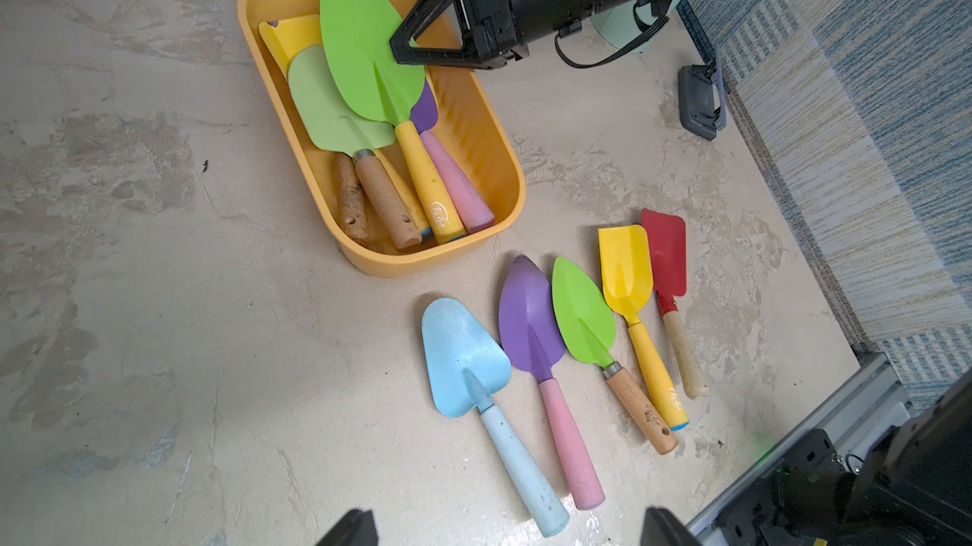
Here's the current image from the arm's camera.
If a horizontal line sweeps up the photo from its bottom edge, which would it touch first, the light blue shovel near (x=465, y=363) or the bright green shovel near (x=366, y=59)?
the light blue shovel
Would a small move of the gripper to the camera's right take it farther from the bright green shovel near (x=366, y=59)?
yes
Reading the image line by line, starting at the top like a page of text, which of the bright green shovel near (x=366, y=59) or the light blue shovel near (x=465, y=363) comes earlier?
the bright green shovel
